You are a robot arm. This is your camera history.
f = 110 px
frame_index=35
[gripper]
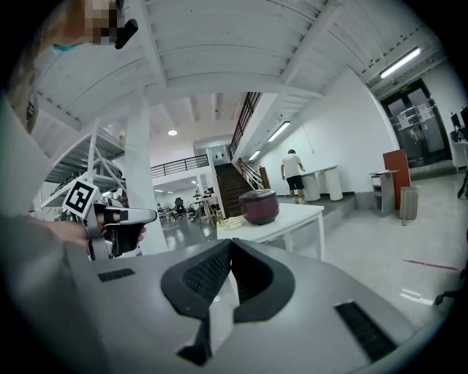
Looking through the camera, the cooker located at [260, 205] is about 0.69 m away.
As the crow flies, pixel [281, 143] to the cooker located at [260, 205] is 3.95 m.
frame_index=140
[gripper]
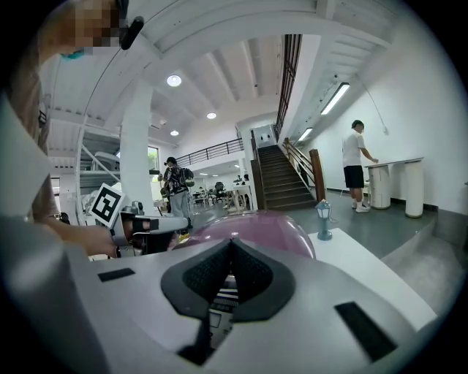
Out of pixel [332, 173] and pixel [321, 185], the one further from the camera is pixel [332, 173].
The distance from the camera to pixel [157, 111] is 4.82 m.
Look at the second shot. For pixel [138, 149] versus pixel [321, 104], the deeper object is pixel [321, 104].
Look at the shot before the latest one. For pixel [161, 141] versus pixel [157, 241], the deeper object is pixel [161, 141].
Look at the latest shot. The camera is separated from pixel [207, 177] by 8.65 m.
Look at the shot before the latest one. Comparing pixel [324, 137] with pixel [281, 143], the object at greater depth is pixel [281, 143].
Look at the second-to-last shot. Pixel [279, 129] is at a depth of 2.92 m.
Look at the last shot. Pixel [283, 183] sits 3.19 m from the camera.
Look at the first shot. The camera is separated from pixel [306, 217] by 0.68 m.
